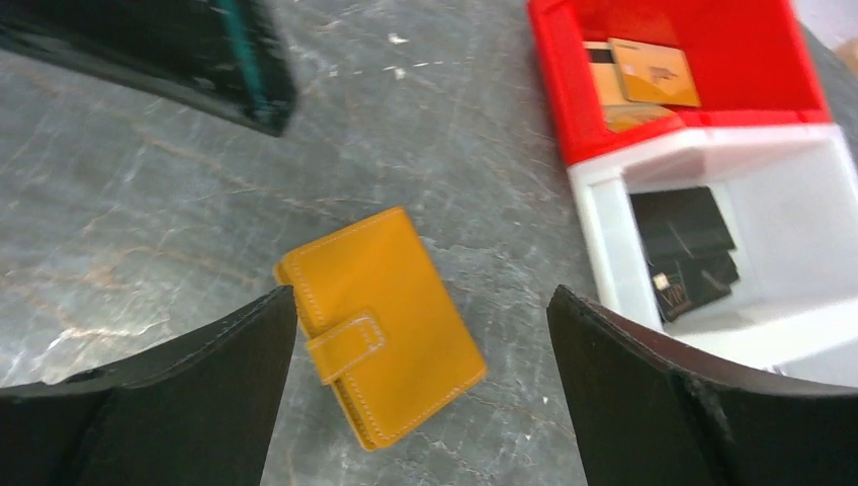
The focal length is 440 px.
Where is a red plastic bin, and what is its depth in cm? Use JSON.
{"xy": [737, 35], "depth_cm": 32.8}
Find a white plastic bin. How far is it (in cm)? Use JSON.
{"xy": [776, 171], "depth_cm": 30.8}
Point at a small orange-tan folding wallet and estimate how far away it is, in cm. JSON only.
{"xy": [395, 353], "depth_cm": 21.5}
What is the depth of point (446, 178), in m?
0.273
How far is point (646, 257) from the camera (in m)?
0.300
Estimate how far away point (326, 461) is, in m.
0.217
